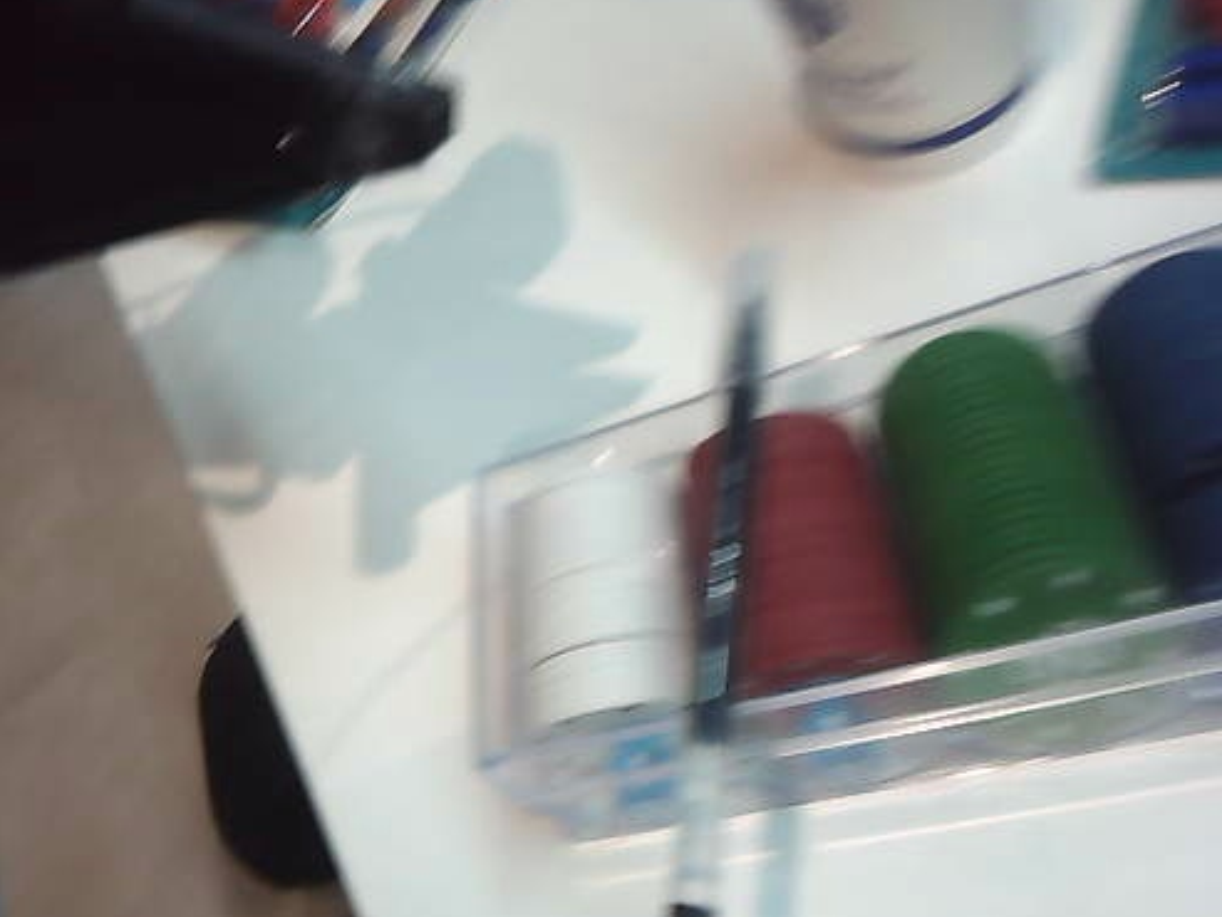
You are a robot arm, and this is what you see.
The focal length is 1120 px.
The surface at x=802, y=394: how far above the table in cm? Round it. About 0cm.
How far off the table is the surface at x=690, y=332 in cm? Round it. About 0cm.
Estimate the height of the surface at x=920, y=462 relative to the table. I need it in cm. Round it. About 4cm.
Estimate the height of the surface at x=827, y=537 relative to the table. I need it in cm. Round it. About 4cm.
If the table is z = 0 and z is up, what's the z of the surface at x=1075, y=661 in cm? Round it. About 3cm.
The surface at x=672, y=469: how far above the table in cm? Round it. About 3cm.
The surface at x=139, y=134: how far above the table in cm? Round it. About 14cm.
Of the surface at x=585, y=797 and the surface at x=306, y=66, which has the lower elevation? The surface at x=585, y=797.
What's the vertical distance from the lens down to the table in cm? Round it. About 21cm.
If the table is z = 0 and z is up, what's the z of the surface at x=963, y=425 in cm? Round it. About 4cm.
